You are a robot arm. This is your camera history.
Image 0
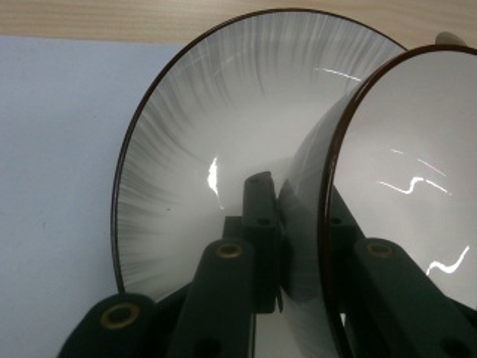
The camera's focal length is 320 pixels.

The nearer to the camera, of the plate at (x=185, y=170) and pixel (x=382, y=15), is the plate at (x=185, y=170).
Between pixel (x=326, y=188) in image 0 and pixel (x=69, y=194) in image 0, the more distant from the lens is pixel (x=69, y=194) in image 0.
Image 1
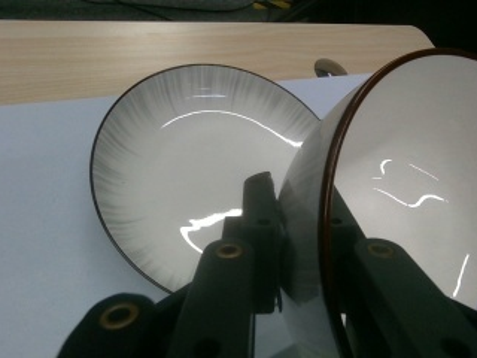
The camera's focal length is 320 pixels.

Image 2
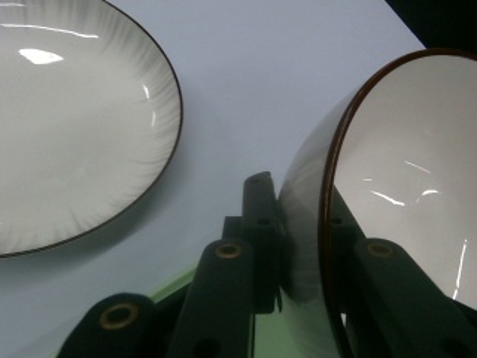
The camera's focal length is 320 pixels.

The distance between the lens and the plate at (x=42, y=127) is 20cm.
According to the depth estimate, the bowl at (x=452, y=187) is 11cm from the camera.
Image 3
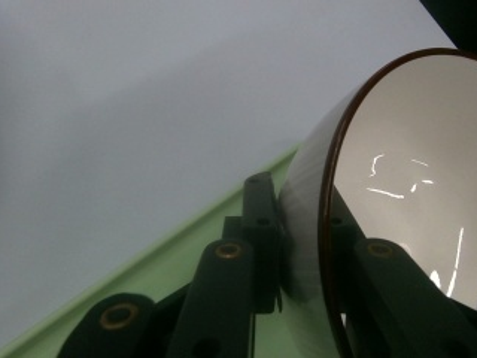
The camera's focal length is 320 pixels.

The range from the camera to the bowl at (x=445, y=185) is 11cm.
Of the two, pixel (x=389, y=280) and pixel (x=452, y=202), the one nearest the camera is pixel (x=389, y=280).
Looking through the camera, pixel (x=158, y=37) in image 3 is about 19cm away.
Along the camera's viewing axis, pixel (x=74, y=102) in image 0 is 13cm out.
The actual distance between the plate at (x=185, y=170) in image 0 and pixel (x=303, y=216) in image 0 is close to 6cm.
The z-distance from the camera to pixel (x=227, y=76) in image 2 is 27cm.
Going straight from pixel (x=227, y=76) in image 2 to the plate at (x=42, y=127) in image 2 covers 14cm.
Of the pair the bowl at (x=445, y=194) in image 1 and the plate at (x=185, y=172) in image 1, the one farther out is the plate.
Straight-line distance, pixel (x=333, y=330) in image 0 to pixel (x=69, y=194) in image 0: 10cm.
